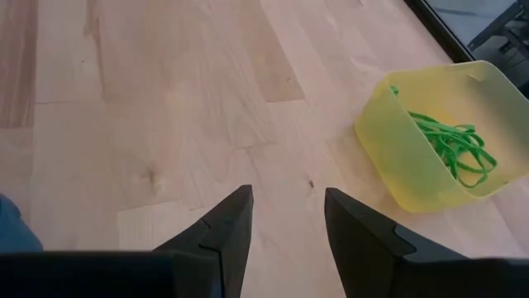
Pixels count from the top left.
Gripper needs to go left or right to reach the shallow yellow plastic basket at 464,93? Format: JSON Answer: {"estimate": "right"}
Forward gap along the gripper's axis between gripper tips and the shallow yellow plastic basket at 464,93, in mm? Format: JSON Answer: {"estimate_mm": 246}
